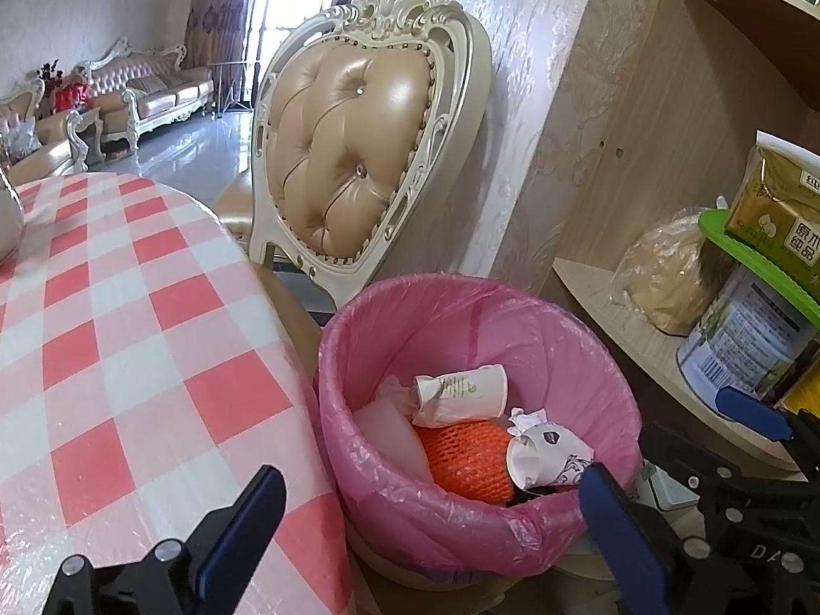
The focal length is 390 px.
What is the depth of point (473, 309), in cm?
36.4
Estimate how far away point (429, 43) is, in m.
0.394
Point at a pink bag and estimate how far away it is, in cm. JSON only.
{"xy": [466, 536], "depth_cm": 17.4}
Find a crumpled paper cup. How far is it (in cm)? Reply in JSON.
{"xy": [461, 391], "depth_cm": 34.7}
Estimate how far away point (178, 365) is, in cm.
22.1
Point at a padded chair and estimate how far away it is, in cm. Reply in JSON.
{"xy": [359, 158], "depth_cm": 47.3}
